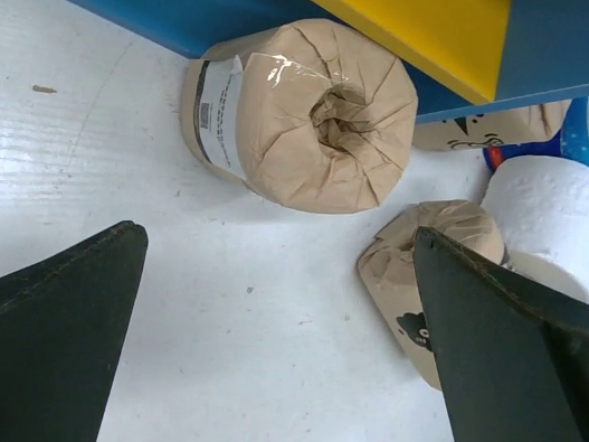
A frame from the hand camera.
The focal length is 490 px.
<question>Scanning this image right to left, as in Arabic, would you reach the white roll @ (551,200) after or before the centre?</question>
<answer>before</answer>
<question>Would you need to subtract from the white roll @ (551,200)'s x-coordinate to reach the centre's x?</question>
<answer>yes</answer>
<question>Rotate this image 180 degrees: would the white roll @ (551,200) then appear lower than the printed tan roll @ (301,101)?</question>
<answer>no</answer>
